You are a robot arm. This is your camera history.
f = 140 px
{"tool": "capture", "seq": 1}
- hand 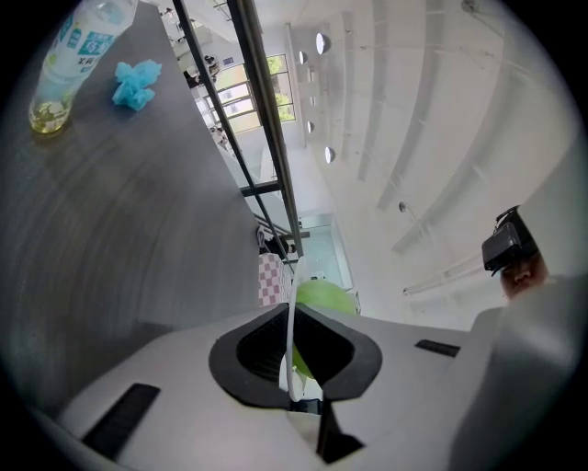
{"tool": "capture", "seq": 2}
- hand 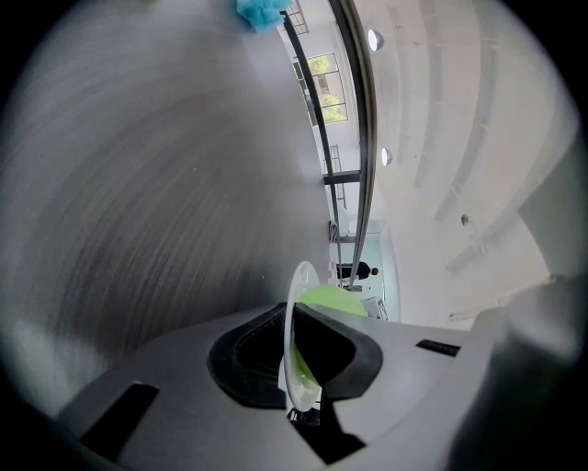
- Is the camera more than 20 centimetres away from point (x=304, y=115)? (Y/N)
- Y.
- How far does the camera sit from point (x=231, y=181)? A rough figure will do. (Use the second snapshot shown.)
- 10 centimetres.
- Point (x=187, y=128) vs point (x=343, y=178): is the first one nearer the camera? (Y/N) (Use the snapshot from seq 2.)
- Y.
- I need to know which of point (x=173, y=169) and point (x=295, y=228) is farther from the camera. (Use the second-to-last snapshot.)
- Point (x=295, y=228).
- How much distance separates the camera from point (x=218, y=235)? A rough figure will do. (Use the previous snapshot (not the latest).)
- 44 centimetres.
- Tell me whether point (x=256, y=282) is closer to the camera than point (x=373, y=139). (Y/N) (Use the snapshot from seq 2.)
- Y.
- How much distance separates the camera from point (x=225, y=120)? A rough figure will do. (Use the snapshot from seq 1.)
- 47 centimetres.
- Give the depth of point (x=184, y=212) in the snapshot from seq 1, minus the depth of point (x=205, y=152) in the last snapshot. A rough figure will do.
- 22 centimetres.
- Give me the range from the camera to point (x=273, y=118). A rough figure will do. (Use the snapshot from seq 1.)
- 46 centimetres.
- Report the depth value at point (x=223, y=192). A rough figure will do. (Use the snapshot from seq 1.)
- 51 centimetres.
